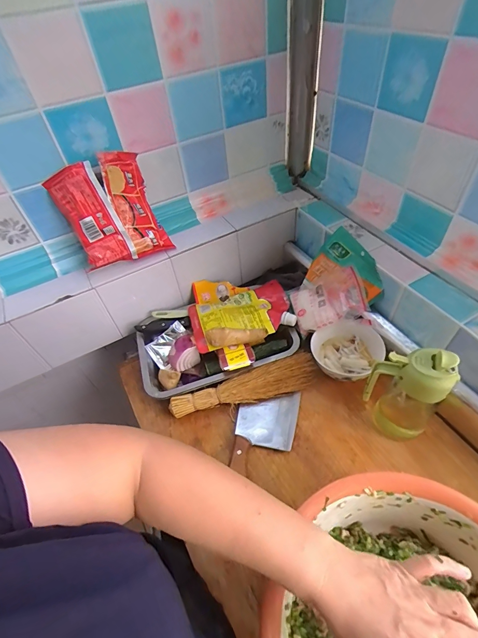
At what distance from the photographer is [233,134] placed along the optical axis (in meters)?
0.66

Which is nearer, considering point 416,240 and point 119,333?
point 416,240

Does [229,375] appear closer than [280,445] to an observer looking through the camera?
No

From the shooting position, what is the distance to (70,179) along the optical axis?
0.55m

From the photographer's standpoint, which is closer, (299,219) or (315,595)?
(315,595)

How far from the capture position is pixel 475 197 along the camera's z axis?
0.46 m

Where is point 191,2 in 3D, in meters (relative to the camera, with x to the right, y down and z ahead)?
(-0.072, -0.479, 0.496)

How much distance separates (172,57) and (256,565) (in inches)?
27.25

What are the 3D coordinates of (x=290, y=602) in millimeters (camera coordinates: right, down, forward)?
(56, 311, 359)

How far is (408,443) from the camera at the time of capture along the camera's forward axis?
52.8 centimetres

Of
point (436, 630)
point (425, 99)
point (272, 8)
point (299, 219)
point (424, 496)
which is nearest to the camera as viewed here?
point (436, 630)

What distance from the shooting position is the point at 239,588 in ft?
1.41

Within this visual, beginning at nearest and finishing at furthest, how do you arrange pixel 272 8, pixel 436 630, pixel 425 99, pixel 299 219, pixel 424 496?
pixel 436 630
pixel 424 496
pixel 425 99
pixel 272 8
pixel 299 219

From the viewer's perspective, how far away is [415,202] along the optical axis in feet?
1.82

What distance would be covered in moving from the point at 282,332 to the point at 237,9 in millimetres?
543

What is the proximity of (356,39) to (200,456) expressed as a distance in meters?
0.66

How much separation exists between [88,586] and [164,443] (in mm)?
133

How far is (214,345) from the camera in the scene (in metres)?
0.59

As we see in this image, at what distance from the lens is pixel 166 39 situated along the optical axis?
0.50 metres

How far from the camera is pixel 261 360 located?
1.953 ft

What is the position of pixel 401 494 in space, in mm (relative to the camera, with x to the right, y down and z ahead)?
(196, 211, 395)

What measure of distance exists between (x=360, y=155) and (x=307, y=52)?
8.09 inches

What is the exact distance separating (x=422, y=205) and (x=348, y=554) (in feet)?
1.70
